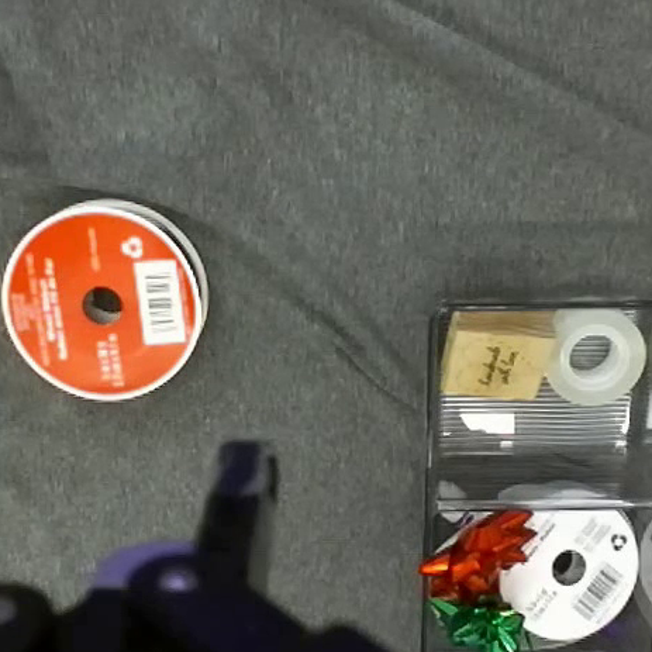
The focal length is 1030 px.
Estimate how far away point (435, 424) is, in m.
0.568
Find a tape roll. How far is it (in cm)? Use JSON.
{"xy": [589, 386], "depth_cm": 55.5}
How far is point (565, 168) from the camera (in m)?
0.531
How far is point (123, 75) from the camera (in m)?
0.513
